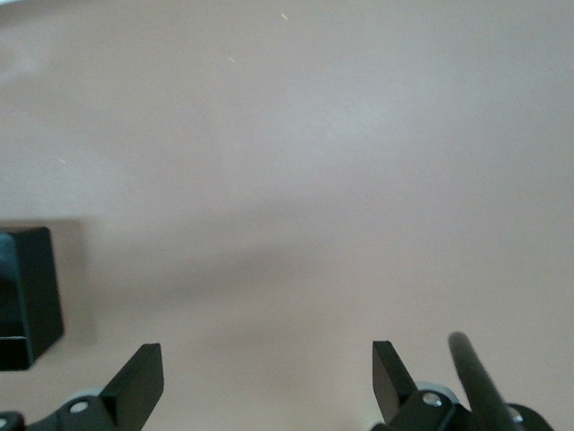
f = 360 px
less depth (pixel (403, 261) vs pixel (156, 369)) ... pixel (156, 369)
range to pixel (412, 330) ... 67.7 centimetres
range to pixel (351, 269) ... 66.4 centimetres
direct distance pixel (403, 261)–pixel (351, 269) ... 9.8 centimetres
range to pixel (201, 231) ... 66.4 centimetres
